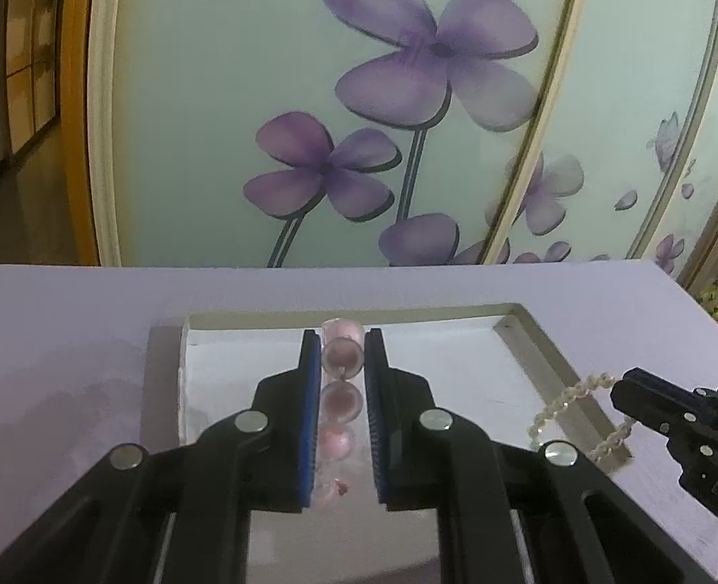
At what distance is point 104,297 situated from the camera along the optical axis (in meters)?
0.292

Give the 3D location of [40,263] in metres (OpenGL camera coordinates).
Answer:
(-1.302, 0.076, -1.310)

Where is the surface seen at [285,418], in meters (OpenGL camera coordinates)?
(-0.015, -0.027, -0.084)

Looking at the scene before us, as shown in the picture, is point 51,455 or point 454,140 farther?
point 454,140

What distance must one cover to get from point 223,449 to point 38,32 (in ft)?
10.285

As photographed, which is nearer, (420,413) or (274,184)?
(420,413)

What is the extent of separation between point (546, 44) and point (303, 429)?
84.5 centimetres

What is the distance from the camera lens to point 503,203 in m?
0.870

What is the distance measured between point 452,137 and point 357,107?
7.99 inches

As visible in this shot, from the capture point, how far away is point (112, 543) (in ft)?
0.149

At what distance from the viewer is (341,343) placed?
0.417 ft

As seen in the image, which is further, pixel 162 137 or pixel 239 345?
pixel 162 137

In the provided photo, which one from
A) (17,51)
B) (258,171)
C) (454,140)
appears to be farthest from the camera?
(17,51)

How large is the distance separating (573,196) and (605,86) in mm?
318

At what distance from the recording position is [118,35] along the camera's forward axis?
426 mm

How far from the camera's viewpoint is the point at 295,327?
304 mm

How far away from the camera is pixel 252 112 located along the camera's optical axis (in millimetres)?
578

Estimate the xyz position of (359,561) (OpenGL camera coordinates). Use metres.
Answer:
(0.002, -0.150, -0.191)

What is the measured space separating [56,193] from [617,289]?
93.15 inches

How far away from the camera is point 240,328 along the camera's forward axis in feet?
0.948

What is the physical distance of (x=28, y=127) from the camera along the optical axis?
6.161ft

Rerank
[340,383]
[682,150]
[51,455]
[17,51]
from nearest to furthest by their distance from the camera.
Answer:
[340,383]
[51,455]
[682,150]
[17,51]

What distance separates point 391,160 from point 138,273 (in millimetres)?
516
